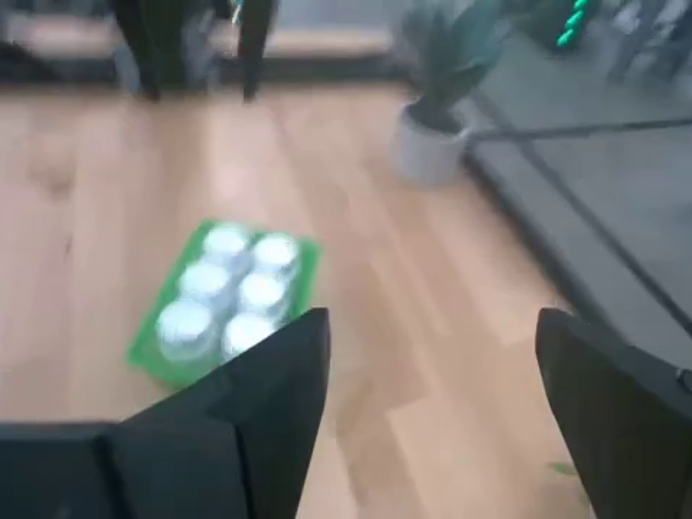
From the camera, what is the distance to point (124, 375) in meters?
0.389

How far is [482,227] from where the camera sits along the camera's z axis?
0.569m

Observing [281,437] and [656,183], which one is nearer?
[281,437]

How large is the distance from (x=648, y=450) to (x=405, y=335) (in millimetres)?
395

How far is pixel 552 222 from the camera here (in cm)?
196.2

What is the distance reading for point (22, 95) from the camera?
0.603 m

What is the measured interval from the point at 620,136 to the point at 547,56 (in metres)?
0.881

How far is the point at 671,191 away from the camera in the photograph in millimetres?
2261

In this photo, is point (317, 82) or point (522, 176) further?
point (522, 176)

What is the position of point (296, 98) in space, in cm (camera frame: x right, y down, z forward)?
(-7.1, -23.5, 69.0)

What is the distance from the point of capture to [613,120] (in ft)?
8.694

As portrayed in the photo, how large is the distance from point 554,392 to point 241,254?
32.9 cm

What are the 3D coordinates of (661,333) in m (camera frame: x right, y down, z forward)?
(1.164, 0.275, 1.637)

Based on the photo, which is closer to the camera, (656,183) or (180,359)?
(180,359)

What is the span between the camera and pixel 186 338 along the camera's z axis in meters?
0.336

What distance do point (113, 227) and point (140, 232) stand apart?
27mm

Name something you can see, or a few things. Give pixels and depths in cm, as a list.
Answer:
- basket [149,346]: 34.9 cm

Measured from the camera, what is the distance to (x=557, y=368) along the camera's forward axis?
8.9cm
